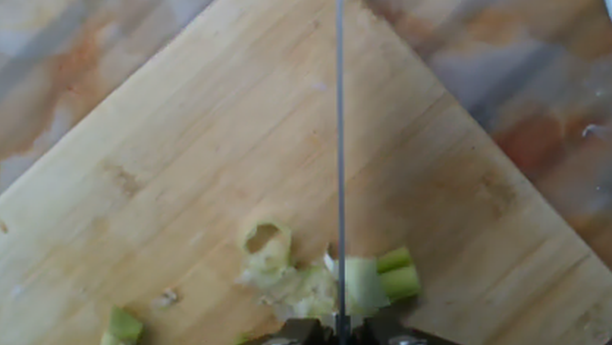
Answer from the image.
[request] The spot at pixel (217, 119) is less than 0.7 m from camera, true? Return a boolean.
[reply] True
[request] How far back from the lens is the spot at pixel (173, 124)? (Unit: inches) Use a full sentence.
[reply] The z-distance from the camera to the spot at pixel (173, 124) is 11.5 in.
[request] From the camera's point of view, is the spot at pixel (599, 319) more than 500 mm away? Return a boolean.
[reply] False
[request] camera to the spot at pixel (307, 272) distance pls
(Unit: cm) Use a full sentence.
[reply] Seen from the camera, the spot at pixel (307, 272) lies at a depth of 30.1 cm.
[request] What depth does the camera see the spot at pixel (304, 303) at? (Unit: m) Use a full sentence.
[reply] The range from the camera to the spot at pixel (304, 303) is 0.301 m.
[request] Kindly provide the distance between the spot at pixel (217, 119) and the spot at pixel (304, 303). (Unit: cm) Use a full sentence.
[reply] distance from the spot at pixel (217, 119) to the spot at pixel (304, 303) is roughly 9.0 cm
